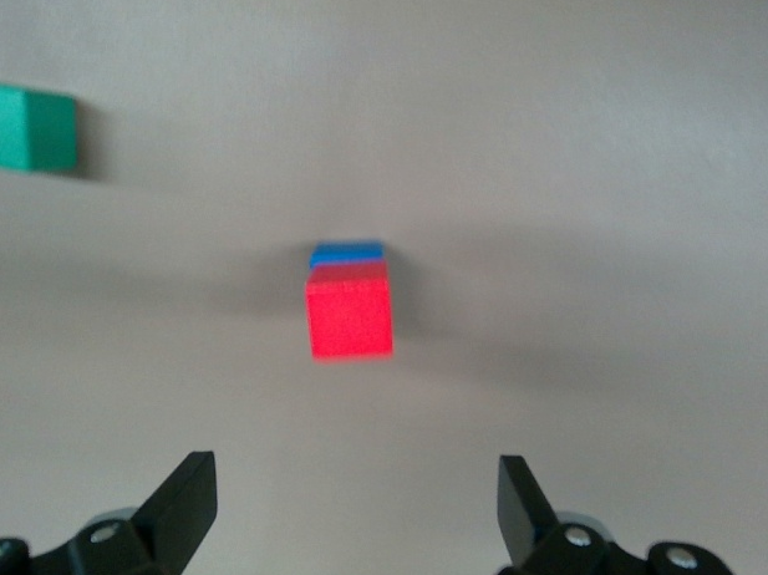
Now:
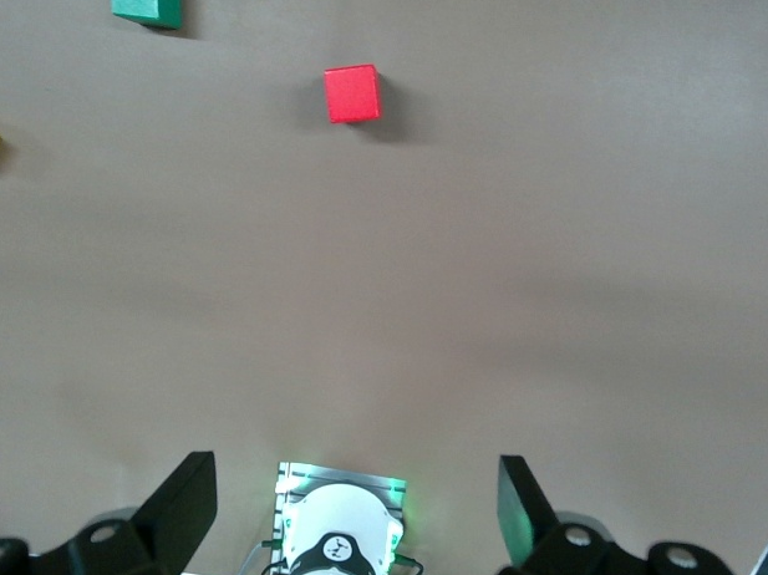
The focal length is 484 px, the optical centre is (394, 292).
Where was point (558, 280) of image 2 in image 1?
[612, 506]
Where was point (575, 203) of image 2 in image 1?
[644, 416]
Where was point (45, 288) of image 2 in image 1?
out of view
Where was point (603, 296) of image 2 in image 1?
[668, 524]
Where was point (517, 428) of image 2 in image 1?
out of view
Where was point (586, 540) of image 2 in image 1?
on the gripper
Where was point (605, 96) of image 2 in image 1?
[698, 285]
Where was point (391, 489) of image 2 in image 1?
out of view
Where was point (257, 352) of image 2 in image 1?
out of view
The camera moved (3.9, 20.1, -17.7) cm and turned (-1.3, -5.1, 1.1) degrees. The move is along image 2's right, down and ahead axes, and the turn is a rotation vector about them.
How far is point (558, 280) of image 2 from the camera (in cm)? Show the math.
Same point in image 1: (612, 506)
Lens distortion: small
Corrected for the turn = (612, 506) rotated by (1.3, 5.1, -1.1) degrees = (668, 498)
Shift in y = 498 - 280 = 218 px
Pixels from centre = 498 - 292 = 206 px
Depth = (focal length * move down - pixels from centre * move ahead) / shift = (484 * 20.1 - 206 * (-17.7)) / 218 = (9728.4 - (-3646.2)) / 218 = 13374.6 / 218 = 61.4 cm
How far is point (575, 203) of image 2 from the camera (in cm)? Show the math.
Same point in image 1: (644, 416)
Lens distortion: small
Corrected for the turn = (644, 416) rotated by (1.3, 5.1, -1.1) degrees = (702, 405)
Shift in y = 405 - 203 = 202 px
Pixels from centre = 405 - 292 = 113 px
Depth = (focal length * move down - pixels from centre * move ahead) / shift = (484 * 20.1 - 113 * (-17.7)) / 202 = (9728.4 - (-2000.1)) / 202 = 11728.5 / 202 = 58.1 cm
